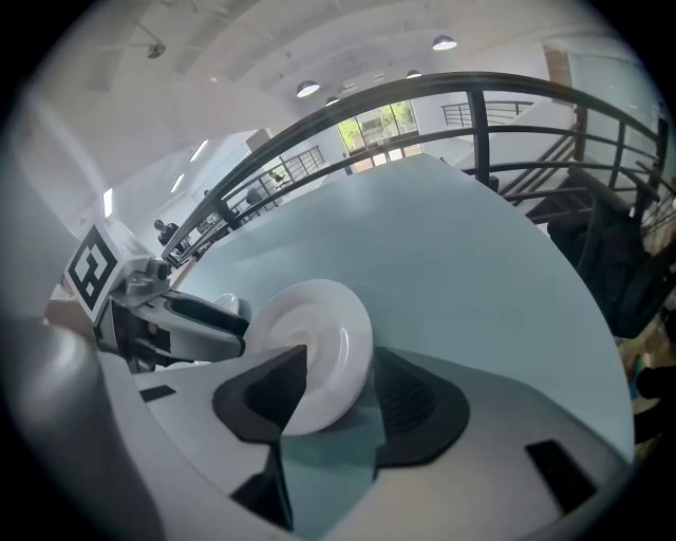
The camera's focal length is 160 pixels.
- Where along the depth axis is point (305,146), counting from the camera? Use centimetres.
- 610.8 centimeters.
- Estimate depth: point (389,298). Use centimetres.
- 15.7 centimeters.
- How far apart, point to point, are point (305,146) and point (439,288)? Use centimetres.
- 833.6 centimeters.
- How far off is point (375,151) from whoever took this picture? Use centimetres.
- 55.3 centimeters.
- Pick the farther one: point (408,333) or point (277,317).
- Point (277,317).
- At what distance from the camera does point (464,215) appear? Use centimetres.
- 18.7 centimeters.
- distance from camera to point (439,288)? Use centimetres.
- 13.9 centimeters.
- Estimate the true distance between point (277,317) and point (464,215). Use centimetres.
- 27.4 centimeters.
